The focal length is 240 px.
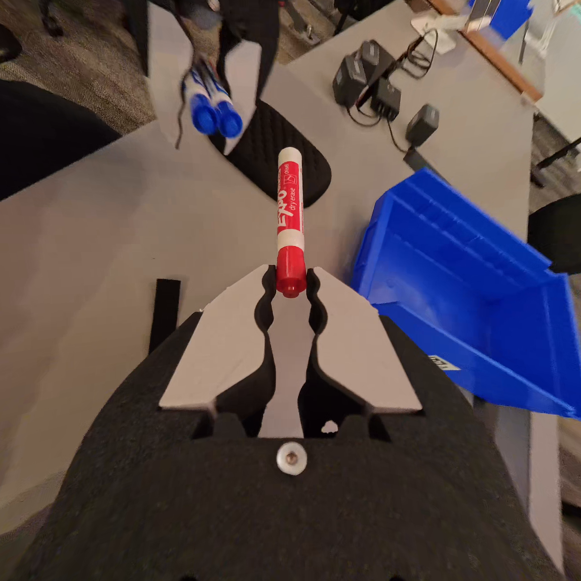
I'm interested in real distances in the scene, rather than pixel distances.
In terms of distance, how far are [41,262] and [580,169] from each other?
221.78 inches

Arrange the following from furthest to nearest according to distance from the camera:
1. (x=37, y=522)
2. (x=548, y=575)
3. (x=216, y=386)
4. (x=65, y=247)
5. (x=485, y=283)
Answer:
(x=485, y=283)
(x=65, y=247)
(x=37, y=522)
(x=216, y=386)
(x=548, y=575)

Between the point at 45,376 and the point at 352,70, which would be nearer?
the point at 45,376

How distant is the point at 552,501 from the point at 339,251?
46.4cm

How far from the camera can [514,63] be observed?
1.141 meters

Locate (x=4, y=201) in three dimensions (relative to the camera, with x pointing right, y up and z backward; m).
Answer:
(-0.259, 0.080, -0.221)

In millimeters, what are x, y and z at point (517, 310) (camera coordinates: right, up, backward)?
(365, -32, -392)

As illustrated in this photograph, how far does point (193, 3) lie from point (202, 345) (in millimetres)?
218

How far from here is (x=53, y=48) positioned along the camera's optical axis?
3.567 ft

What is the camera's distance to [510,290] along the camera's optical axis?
41.0 cm

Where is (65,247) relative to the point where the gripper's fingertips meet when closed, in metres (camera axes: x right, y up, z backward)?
(-0.210, 0.029, -0.084)

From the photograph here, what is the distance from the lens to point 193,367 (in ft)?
0.235

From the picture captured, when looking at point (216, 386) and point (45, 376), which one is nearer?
point (216, 386)

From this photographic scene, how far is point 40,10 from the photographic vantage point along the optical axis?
112.4 centimetres

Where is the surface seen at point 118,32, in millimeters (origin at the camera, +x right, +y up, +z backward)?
(-881, 1325, -1251)

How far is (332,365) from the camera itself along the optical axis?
73 mm

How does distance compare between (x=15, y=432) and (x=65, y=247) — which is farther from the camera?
(x=65, y=247)

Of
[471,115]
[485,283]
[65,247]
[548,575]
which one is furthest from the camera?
[471,115]

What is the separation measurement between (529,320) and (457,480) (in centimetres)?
45.8

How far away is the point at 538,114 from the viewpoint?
3.417m

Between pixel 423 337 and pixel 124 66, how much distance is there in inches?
69.52

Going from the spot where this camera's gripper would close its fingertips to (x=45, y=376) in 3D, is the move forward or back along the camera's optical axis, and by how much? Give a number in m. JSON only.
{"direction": "forward", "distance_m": 0.050}

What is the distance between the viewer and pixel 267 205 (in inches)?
13.06

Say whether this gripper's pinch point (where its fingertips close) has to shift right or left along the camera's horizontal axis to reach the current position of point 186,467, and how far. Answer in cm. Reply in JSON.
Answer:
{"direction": "left", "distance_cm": 2.1}

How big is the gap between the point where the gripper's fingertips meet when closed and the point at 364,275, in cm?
16.5

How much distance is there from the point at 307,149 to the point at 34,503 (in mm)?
462

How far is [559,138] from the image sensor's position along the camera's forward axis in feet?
11.405
